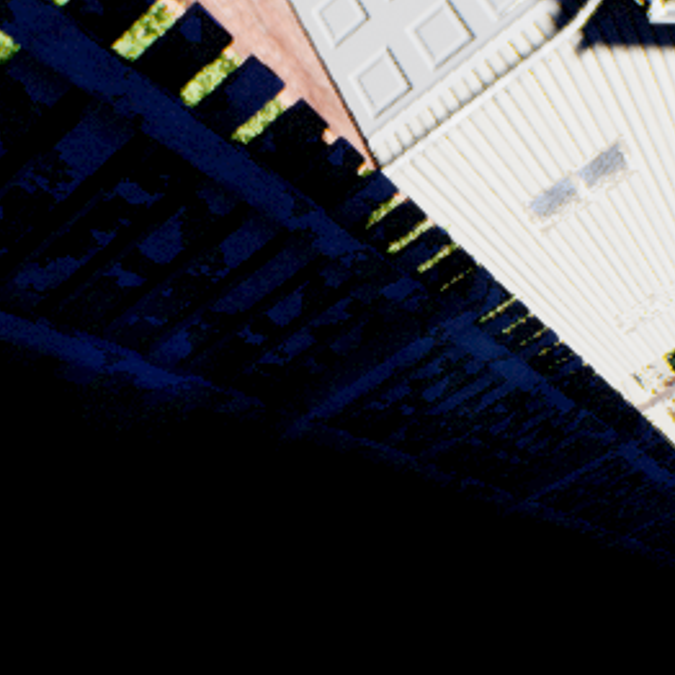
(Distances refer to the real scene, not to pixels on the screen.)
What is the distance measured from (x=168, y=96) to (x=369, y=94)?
9213mm

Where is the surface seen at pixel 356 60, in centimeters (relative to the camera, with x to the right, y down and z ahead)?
(25, -366, 1105)

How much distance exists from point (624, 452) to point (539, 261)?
7.58 meters

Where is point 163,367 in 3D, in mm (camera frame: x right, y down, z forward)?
(-606, 105, 2852)

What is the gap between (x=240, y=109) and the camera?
210cm

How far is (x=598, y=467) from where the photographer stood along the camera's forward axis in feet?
19.5

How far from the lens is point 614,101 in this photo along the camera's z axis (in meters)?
10.4

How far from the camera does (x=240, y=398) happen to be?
3188mm

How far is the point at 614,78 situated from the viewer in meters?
10.0

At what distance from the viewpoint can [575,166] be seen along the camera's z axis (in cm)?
1118

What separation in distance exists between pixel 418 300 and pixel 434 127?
7.36 metres

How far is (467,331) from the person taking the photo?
11.2 feet

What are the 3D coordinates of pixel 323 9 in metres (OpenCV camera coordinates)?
(-0.21, -4.58, 11.69)

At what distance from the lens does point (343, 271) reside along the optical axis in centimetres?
283

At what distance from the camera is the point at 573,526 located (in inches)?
270
